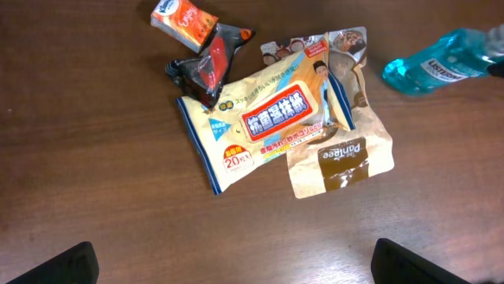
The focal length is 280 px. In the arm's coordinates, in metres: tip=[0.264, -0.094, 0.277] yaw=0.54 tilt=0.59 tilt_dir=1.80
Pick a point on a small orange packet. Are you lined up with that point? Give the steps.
Small orange packet: at (179, 18)
Spot straight below the gripper: (191, 202)
Gap right in the image ~ -0.023 m
Gap up in the image ~ 0.233 m
Image right, in the arm's axes = (cos(yaw), sin(yaw)) = (cos(0.54), sin(0.54)) = (0.858, 0.514)
Image up, in the arm's axes = (-sin(yaw), cos(yaw)) = (-0.514, 0.858)
Move = gap right * image right + gap up * image up = -0.023 * (0.858, 0.514) + 0.233 * (-0.514, 0.858) = (-0.139, 0.188) m
Target = tip + move = (0.264, -0.094) + (-0.139, 0.188) = (0.125, 0.094) m
Length of the move = sqrt((-0.139)**2 + 0.188**2) = 0.234 m
Lined up (within 0.02 m)? 0.234 >= 0.02, so no
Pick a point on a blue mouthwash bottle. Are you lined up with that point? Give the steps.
Blue mouthwash bottle: at (469, 48)
Spot straight below the gripper: (191, 202)
Gap right in the image ~ 0.312 m
Gap up in the image ~ 0.185 m
Image right, in the arm's axes = (cos(yaw), sin(yaw)) = (cos(0.54), sin(0.54)) = (0.858, 0.514)
Image up, in the arm's axes = (-sin(yaw), cos(yaw)) = (-0.514, 0.858)
Move = gap right * image right + gap up * image up = 0.312 * (0.858, 0.514) + 0.185 * (-0.514, 0.858) = (0.173, 0.319) m
Target = tip + move = (0.264, -0.094) + (0.173, 0.319) = (0.437, 0.225) m
Length of the move = sqrt(0.173**2 + 0.319**2) = 0.363 m
Lined up (within 0.02 m)? 0.363 >= 0.02, so no
